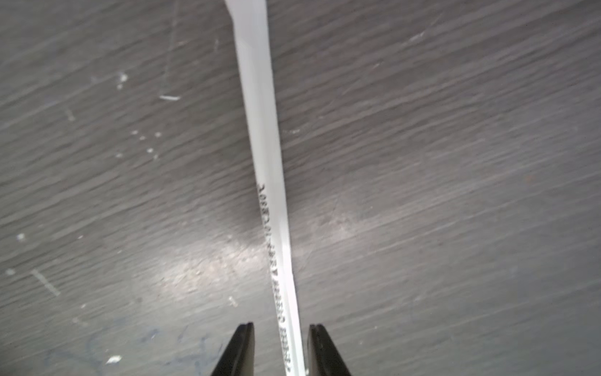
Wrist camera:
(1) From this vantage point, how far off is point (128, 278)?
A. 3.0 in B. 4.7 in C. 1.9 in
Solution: B. 4.7 in
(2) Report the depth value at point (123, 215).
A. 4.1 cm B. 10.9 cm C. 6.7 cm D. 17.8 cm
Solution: B. 10.9 cm
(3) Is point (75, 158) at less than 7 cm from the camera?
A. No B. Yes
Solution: A. No
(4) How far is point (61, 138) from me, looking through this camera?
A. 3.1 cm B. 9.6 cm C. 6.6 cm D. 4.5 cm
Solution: B. 9.6 cm
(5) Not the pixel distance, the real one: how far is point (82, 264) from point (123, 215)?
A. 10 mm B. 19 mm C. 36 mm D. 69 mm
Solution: C. 36 mm
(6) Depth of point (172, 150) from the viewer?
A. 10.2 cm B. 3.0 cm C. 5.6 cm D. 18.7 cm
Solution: A. 10.2 cm
